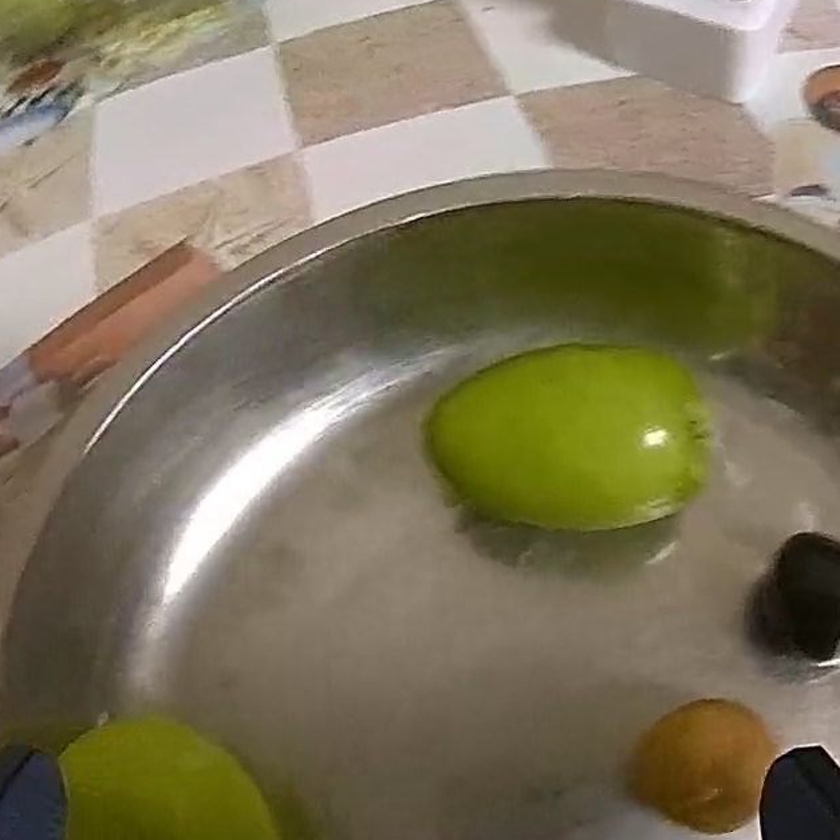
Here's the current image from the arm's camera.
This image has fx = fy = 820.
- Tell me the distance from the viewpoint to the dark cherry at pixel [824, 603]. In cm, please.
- Roughly 13.8 centimetres.
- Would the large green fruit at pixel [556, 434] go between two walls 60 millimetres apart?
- Yes.
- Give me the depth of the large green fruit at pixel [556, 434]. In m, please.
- I'd estimate 0.147 metres.
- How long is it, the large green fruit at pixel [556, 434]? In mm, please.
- It comes to about 54 millimetres.
